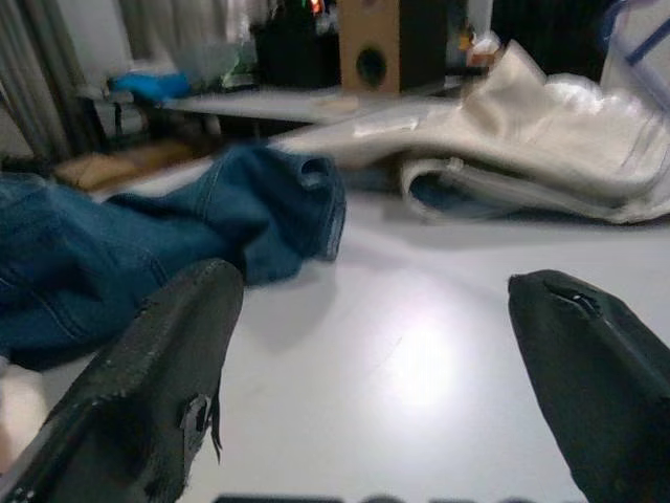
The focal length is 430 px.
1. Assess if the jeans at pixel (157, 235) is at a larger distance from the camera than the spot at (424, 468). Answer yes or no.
Yes
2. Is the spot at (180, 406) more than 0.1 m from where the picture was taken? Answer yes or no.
No
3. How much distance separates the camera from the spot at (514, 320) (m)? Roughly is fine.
The spot at (514, 320) sits about 0.10 m away.
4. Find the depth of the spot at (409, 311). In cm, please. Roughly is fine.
It's roughly 33 cm from the lens.
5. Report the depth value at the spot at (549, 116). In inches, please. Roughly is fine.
I'd estimate 23 in.
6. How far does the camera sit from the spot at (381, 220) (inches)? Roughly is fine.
About 19 in.
